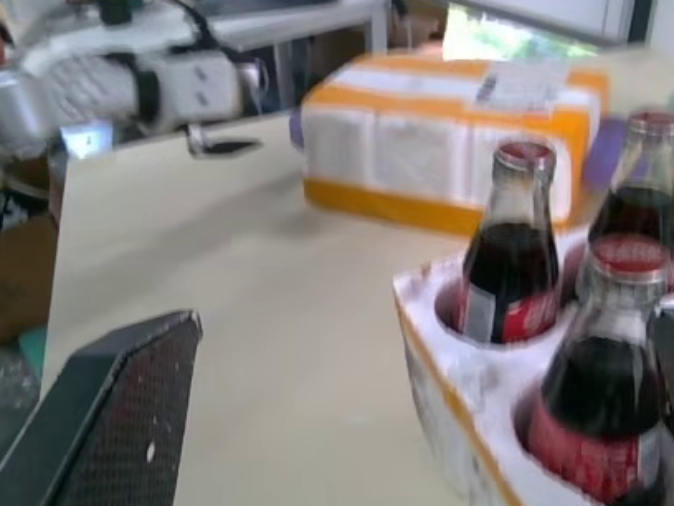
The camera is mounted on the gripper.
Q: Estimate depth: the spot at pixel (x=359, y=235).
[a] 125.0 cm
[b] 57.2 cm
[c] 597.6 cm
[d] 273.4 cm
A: b
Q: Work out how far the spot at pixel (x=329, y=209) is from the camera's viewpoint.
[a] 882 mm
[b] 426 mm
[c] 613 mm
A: c
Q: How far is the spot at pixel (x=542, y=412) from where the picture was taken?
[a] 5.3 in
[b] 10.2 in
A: b
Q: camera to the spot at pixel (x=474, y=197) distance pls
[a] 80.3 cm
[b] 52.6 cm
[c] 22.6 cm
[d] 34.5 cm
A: b
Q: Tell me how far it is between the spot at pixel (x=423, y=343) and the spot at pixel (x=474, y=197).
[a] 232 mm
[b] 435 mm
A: a
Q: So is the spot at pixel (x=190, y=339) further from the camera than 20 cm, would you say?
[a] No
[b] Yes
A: a
